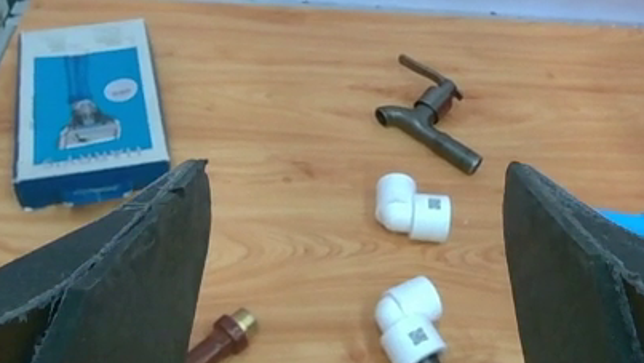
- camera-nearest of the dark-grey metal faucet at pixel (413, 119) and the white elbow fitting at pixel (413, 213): The white elbow fitting
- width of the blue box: 11 cm
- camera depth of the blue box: 54 cm
